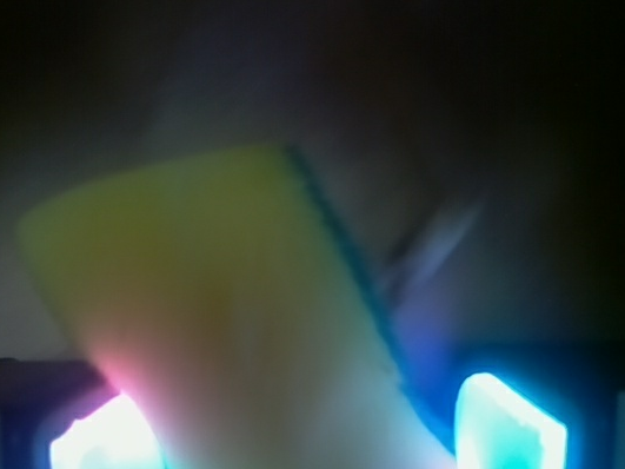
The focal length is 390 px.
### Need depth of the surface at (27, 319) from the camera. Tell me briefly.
7.5 cm.

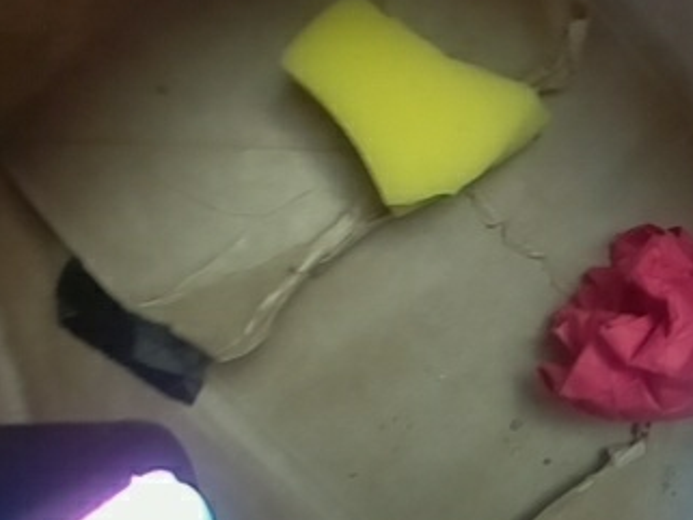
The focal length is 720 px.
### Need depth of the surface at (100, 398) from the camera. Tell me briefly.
19.6 cm.

